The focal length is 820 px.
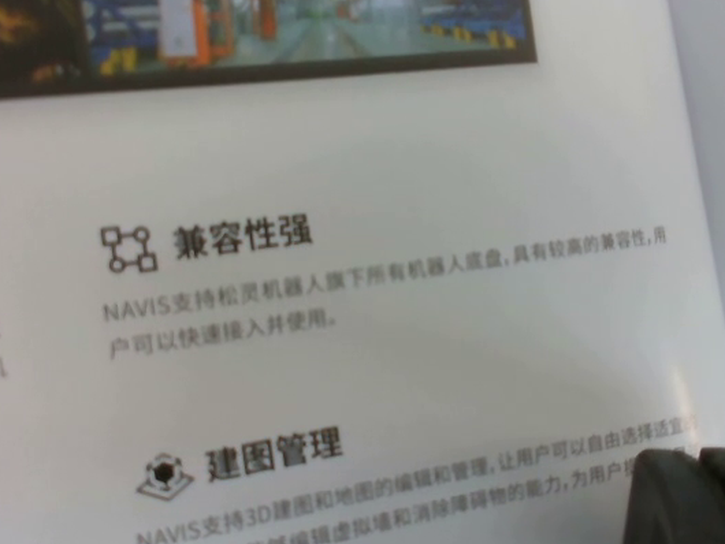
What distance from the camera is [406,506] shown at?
0.353 feet

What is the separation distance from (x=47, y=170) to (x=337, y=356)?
0.042m

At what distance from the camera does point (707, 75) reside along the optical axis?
130mm

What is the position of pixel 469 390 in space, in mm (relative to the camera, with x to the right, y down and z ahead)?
(15, 16, 112)

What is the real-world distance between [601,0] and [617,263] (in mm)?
39

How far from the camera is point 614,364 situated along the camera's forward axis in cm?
12.0

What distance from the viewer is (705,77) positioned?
130 mm

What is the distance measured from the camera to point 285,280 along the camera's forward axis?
10.6 centimetres

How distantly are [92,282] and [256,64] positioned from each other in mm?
34

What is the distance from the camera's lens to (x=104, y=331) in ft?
0.326

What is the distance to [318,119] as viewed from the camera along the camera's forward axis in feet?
0.359

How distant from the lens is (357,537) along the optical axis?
10.5 cm

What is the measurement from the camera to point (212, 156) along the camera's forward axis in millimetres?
105

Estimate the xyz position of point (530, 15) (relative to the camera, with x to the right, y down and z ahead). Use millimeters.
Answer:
(24, -37, 120)

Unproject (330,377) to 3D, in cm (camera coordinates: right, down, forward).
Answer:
(-0.4, 1.4, 10.6)

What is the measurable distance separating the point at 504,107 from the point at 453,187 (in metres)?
0.014

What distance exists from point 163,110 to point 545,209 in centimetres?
5.4

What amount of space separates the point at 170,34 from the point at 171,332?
0.122ft
